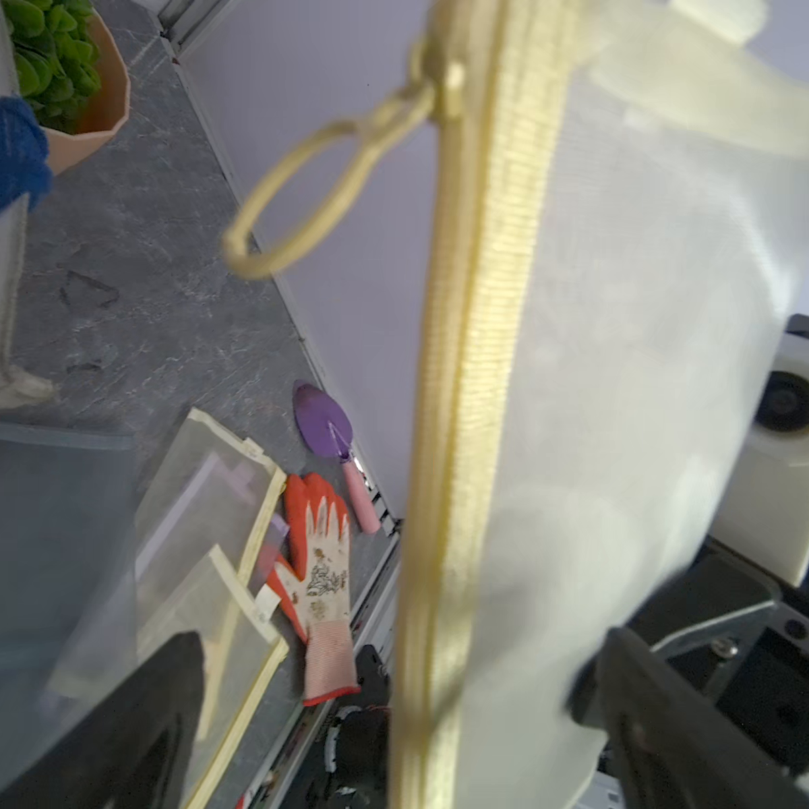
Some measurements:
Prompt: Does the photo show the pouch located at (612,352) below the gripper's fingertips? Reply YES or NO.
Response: NO

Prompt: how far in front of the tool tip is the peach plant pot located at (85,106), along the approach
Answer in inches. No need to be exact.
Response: 12 in

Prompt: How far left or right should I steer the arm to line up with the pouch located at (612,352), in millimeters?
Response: right: 40 mm

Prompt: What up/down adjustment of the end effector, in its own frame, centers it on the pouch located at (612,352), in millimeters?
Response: up: 58 mm

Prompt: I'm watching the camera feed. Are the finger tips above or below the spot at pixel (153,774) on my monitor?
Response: above

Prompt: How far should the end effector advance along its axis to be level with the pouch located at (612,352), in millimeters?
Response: 14 mm

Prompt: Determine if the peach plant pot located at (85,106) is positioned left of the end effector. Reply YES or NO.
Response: YES

